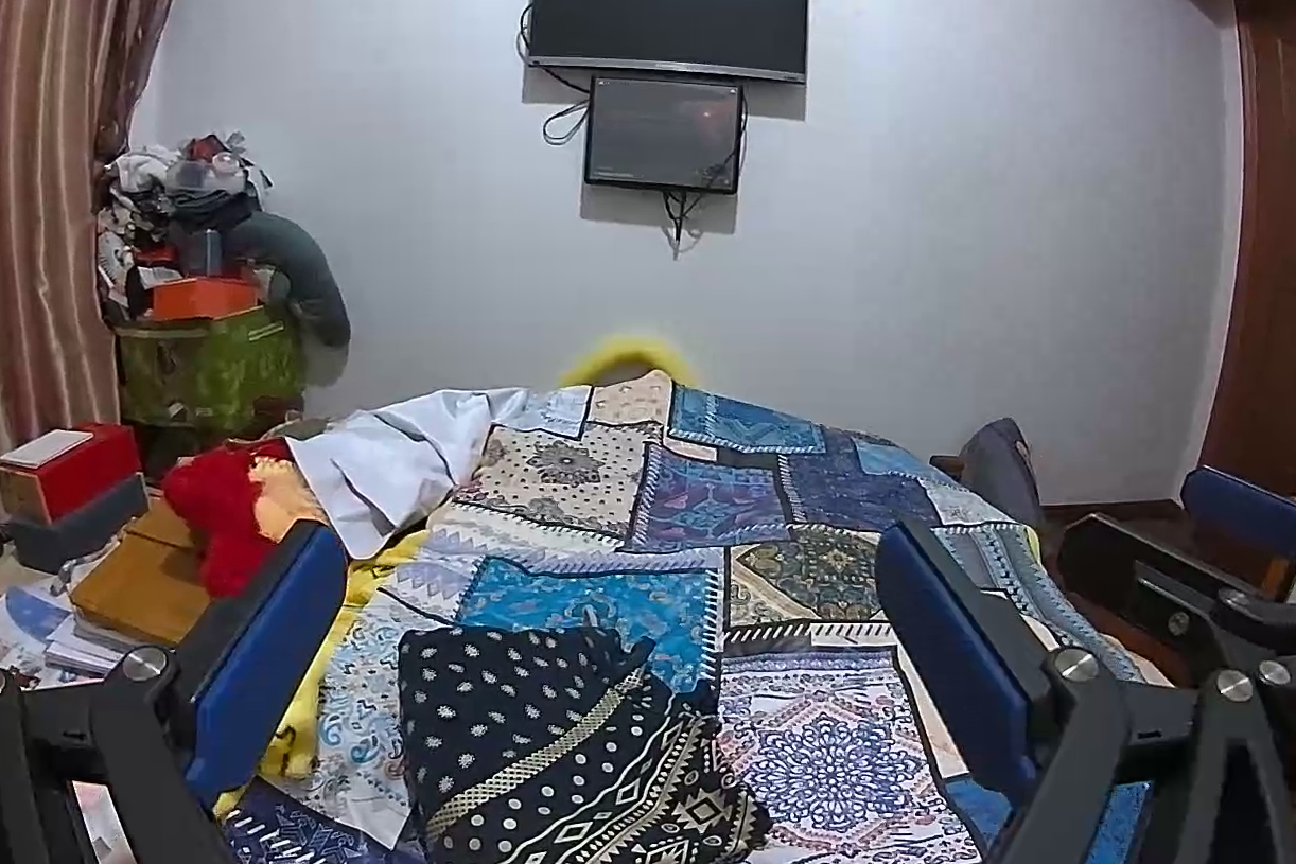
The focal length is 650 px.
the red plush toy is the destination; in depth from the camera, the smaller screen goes closer
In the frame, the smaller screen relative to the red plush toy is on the right.
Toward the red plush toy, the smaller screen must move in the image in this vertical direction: down.
